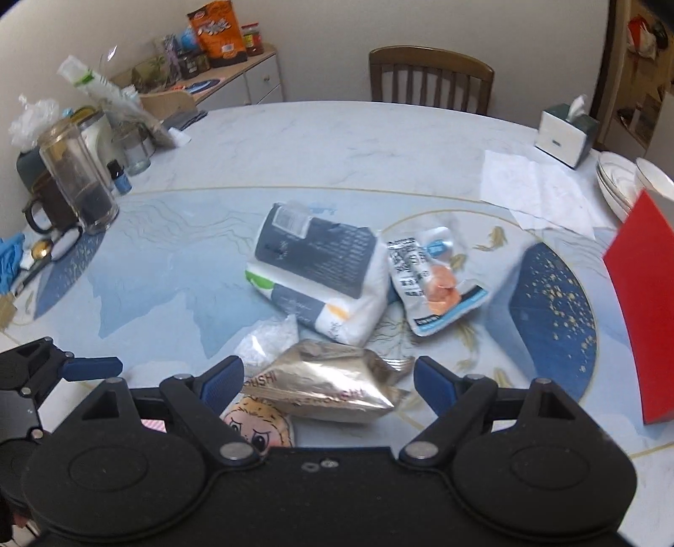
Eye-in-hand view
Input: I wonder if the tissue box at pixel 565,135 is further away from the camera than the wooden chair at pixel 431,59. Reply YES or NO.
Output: NO
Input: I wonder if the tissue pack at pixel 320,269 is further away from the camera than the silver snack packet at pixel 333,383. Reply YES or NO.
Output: YES
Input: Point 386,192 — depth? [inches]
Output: Close to 14.0 inches.
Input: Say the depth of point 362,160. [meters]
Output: Close to 0.402 meters.
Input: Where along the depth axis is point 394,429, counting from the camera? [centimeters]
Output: 19.8 centimeters or so.
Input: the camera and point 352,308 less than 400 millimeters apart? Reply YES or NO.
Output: YES
